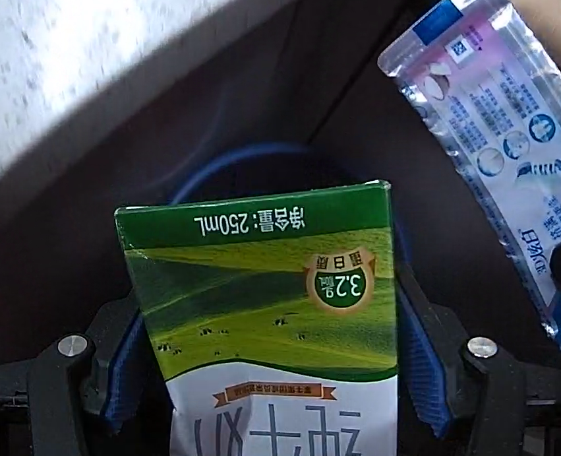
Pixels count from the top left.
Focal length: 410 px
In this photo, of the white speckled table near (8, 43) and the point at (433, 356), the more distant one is the white speckled table near (8, 43).
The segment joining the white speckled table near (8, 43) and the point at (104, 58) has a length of 0.04 meters.
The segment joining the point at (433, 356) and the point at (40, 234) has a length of 0.20 meters.
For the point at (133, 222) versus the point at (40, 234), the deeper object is the point at (40, 234).
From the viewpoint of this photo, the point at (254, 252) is 0.09 meters away.
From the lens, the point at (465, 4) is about 0.12 meters away.
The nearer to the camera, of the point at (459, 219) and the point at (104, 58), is the point at (104, 58).
